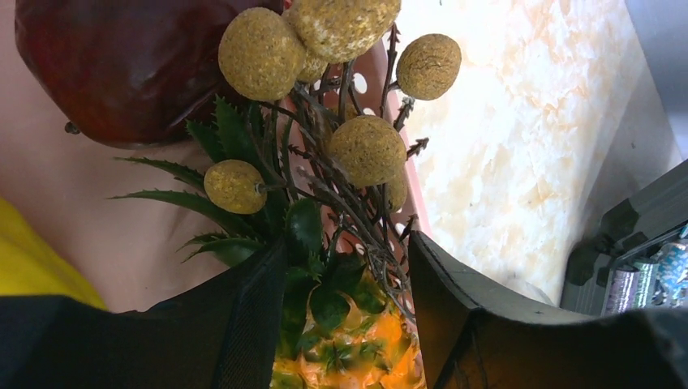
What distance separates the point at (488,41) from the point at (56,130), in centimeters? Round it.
29 centimeters

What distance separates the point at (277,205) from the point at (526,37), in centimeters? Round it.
30 centimeters

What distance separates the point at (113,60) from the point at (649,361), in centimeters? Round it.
13 centimeters

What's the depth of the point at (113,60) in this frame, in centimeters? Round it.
10 centimeters

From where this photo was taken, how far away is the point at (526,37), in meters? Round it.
0.31 meters

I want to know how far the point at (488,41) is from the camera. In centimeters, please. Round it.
29 centimeters

